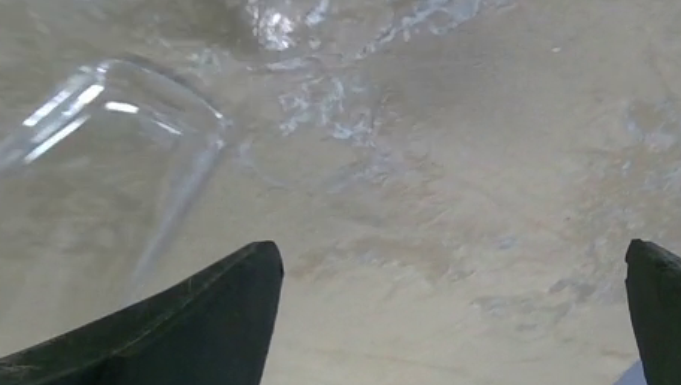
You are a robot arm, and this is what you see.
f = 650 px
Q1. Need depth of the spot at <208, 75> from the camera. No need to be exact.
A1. 19 cm.

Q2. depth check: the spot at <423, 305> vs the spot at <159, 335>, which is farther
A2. The spot at <423, 305>.

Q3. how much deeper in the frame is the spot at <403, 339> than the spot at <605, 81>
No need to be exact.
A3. 8 cm.

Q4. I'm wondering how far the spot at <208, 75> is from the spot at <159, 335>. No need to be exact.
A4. 11 cm.

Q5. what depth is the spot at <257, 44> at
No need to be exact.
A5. 18 cm.

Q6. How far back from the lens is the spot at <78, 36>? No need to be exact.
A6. 17 cm.

